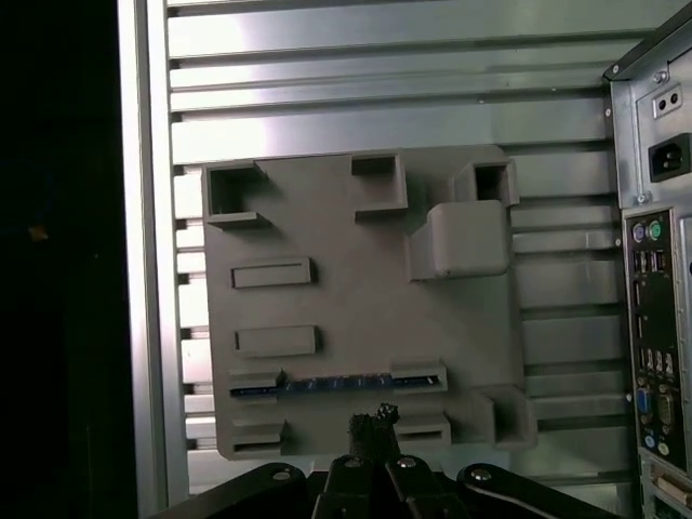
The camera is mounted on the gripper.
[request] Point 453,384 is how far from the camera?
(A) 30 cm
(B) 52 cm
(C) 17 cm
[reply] A
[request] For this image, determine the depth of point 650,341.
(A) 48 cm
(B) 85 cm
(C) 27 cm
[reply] C
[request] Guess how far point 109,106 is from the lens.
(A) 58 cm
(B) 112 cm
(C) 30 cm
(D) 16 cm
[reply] B
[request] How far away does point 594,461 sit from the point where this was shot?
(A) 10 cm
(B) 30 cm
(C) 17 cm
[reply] B
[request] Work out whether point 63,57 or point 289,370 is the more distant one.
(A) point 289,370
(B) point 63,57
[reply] B
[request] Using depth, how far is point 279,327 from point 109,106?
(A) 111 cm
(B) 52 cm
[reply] A
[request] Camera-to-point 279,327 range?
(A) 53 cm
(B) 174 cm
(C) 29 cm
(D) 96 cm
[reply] C
